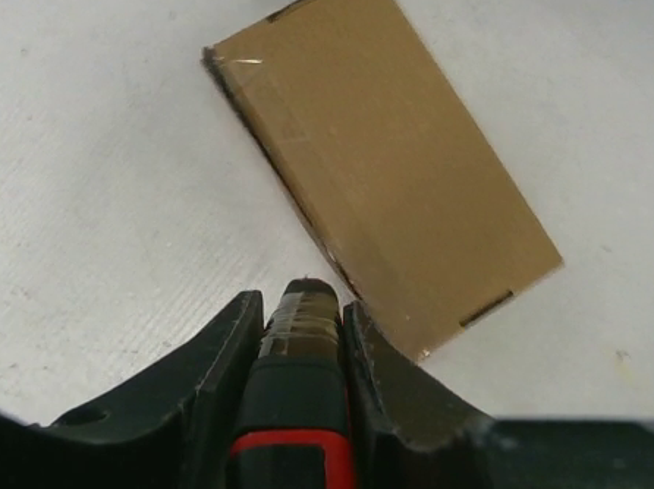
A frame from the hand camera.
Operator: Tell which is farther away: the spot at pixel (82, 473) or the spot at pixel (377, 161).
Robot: spot at pixel (377, 161)
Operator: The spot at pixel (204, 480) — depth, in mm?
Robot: 81
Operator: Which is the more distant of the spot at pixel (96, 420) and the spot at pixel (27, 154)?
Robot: spot at pixel (27, 154)
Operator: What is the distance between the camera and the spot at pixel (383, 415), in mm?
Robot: 77
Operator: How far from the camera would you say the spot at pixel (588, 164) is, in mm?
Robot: 339
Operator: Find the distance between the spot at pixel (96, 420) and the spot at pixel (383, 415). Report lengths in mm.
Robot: 37
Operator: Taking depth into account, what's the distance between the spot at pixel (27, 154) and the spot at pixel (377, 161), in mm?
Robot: 194
